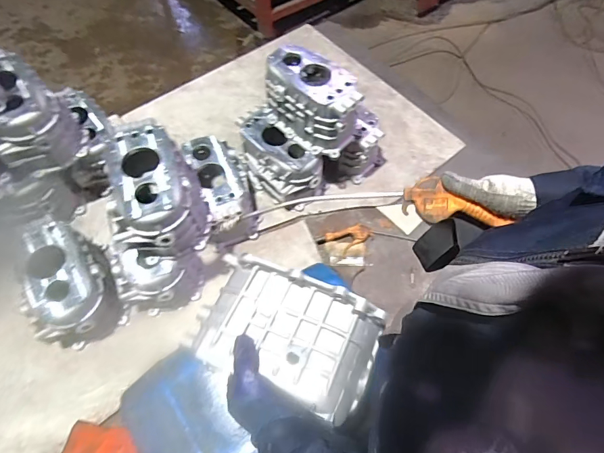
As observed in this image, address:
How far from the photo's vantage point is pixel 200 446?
2.016 ft

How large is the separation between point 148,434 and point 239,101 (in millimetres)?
1016

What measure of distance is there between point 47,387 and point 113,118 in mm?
809

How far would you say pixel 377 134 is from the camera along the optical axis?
3.296 feet

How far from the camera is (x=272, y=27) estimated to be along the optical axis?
2.13 m

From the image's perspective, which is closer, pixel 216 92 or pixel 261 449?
pixel 261 449

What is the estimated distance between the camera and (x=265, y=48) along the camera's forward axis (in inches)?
55.15

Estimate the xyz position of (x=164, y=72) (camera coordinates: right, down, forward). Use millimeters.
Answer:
(-737, -838, 2103)

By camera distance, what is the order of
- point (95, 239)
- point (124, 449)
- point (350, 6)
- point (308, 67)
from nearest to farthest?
point (124, 449) < point (308, 67) < point (95, 239) < point (350, 6)

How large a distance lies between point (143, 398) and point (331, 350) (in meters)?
0.37

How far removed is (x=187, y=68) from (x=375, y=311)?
2053 mm

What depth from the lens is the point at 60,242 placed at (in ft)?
2.82

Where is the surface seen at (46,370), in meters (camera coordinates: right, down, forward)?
(-0.556, 0.314, 0.865)

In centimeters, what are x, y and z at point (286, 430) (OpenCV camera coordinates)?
(-1.6, 22.5, 42.0)

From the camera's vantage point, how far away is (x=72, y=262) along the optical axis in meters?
0.85

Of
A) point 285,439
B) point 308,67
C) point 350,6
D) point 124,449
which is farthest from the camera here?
point 350,6

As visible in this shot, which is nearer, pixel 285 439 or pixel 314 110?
pixel 285 439

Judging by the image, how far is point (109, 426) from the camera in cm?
82.7

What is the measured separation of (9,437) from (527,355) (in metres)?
1.03

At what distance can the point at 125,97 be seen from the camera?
1.99 metres

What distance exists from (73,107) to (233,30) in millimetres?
1524

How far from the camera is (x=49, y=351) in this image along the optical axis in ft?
2.90

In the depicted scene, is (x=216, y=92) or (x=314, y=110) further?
(x=216, y=92)
